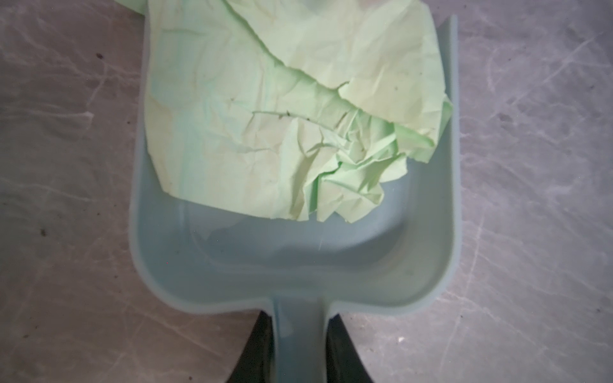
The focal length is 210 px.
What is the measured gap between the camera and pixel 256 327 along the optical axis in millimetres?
82

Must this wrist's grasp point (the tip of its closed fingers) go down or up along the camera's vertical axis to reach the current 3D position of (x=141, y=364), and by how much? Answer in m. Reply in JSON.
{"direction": "down", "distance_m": 0.027}

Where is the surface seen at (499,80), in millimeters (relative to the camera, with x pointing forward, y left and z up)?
(104, -97, 48)

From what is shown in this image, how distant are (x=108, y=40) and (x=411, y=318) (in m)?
0.19

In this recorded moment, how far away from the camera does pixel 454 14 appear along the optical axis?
10.2cm

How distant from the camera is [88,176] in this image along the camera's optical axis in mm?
99

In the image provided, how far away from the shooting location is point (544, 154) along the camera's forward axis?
0.10 meters

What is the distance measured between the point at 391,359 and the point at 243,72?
0.459 ft

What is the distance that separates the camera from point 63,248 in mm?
99

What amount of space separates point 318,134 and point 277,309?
6.4 cm

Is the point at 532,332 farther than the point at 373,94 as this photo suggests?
Yes

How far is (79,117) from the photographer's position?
9.8cm

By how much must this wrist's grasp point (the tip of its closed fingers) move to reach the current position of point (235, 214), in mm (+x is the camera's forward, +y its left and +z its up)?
(4, 28, 39)

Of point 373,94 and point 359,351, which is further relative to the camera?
point 359,351

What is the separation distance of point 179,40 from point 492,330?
0.18 m

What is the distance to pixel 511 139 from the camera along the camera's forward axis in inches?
4.11

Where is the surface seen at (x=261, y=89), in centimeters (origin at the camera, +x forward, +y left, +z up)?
(8.7, 1.5, 3.7)

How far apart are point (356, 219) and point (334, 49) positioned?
0.07m

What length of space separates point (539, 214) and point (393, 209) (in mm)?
74

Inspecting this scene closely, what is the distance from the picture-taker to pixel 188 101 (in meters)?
0.08

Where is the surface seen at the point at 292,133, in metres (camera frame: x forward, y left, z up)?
(0.088, 0.003, 0.020)

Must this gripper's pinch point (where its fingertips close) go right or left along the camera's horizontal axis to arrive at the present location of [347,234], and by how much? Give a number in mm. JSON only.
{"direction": "right", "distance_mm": 24}

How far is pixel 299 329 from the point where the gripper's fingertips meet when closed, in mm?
19

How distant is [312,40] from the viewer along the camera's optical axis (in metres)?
0.08
